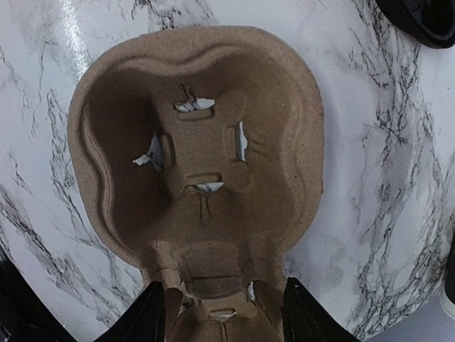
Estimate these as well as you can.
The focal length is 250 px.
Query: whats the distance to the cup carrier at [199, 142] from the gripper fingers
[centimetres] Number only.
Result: 7.6
